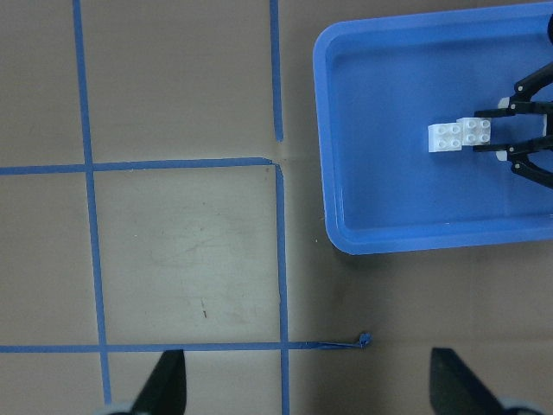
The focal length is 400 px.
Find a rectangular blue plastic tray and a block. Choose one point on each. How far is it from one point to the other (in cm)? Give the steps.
Rectangular blue plastic tray: at (394, 77), depth ≈ 47.8 cm
Block: at (444, 136), depth ≈ 46.4 cm
Gap in the image plane ≈ 9.1 cm
Depth gap = 47.8 − 46.4 = 1.4 cm
Total distance = √(gap in the image plane² + depth gap²) = √(9.1² + 1.4²) = 9.2 cm
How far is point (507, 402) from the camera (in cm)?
51.8
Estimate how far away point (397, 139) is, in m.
0.487
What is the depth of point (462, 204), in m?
0.492
